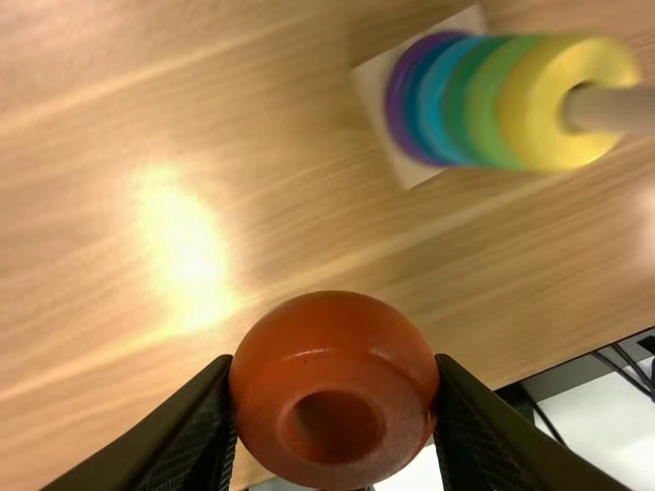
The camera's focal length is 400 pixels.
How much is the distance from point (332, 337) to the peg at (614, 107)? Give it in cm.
11.9 centimetres
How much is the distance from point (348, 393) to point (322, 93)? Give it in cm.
22.0 centimetres
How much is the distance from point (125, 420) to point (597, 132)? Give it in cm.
36.1 centimetres
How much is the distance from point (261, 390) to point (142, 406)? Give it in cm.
29.7 centimetres
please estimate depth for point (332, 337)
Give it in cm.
6.9 centimetres
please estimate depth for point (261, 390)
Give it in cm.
7.2 centimetres
